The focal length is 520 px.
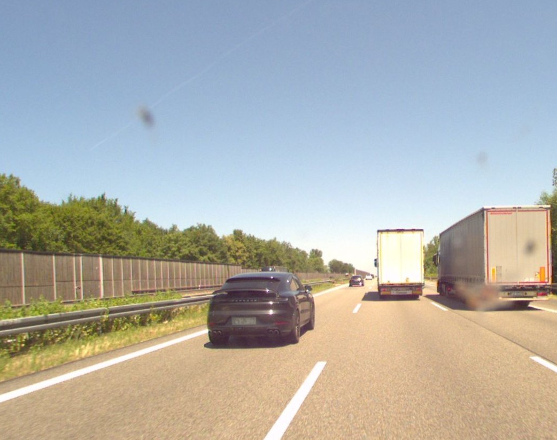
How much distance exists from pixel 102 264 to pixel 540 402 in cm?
5222

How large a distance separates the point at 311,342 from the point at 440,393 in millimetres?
5656

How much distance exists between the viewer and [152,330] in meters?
15.0

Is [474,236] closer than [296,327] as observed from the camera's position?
No

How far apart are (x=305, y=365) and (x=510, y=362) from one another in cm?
340

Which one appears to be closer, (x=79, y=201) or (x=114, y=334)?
(x=114, y=334)

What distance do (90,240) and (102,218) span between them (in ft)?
8.38

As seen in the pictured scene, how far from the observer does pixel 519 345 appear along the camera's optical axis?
9592 millimetres

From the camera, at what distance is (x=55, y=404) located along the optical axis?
6735 mm

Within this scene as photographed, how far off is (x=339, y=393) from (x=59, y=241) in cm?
4858

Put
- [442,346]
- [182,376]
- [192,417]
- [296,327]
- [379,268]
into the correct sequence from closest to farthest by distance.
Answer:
[192,417] → [182,376] → [442,346] → [296,327] → [379,268]

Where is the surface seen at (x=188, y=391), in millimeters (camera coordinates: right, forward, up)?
(-1167, 7097, -2301)

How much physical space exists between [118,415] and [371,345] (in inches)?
235

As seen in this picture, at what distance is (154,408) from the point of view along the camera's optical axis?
6187 millimetres

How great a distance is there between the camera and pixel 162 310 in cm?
1849

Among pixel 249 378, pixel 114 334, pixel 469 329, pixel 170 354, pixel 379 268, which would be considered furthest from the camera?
pixel 379 268

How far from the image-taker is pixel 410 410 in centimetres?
537

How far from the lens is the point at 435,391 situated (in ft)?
20.2

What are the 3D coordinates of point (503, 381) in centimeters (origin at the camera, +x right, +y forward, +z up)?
(310, 655, -218)

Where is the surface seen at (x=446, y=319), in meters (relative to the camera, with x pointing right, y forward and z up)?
(5.37, 15.62, -3.12)

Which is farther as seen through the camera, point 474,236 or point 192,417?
point 474,236

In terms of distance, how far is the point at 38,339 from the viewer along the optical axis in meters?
12.1

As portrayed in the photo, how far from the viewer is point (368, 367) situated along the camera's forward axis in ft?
26.6
